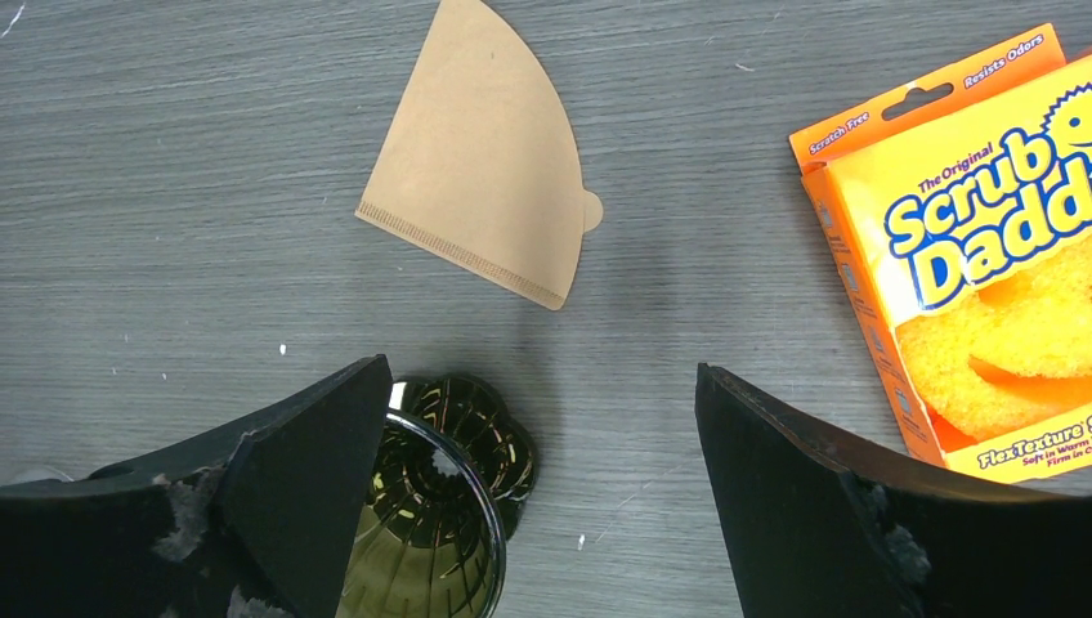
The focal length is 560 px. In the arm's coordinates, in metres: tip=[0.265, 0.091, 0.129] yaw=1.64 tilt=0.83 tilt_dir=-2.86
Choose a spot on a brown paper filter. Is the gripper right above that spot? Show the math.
Brown paper filter: pixel (475, 192)
Spot straight below the gripper: (598, 329)
Error right in the picture ≈ -0.060 m
Error up in the picture ≈ 0.065 m
Picture right, in the arm's axes = (cos(yaw), sin(yaw)) = (cos(1.64), sin(1.64)) = (-0.069, 0.998)
Picture up, in the arm's axes = (-sin(yaw), cos(yaw)) = (-0.998, -0.069)
Move = error right × picture right + error up × picture up = -0.060 × (-0.069, 0.998) + 0.065 × (-0.998, -0.069) = (-0.061, -0.064) m
Goal = tip + move = (0.265, 0.091) + (-0.061, -0.064) = (0.204, 0.027) m
Length of the move = √((-0.061)² + (-0.064)²) = 0.088 m
Lined up (within 0.02 m)? 0.088 ≥ 0.02, so no
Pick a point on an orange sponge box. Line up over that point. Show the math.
Orange sponge box: pixel (949, 186)
Spot straight below the gripper: (598, 329)
Error right in the picture ≈ 0.127 m
Error up in the picture ≈ 0.057 m
Picture right, in the arm's axes = (cos(yaw), sin(yaw)) = (cos(1.64), sin(1.64)) = (-0.069, 0.998)
Picture up, in the arm's axes = (-sin(yaw), cos(yaw)) = (-0.998, -0.069)
Move = error right × picture right + error up × picture up = 0.127 × (-0.069, 0.998) + 0.057 × (-0.998, -0.069) = (-0.066, 0.123) m
Goal = tip + move = (0.265, 0.091) + (-0.066, 0.123) = (0.199, 0.214) m
Length of the move = √((-0.066)² + 0.123²) = 0.140 m
Already lined up (within 0.02 m)? 0.140 ≥ 0.02, so no
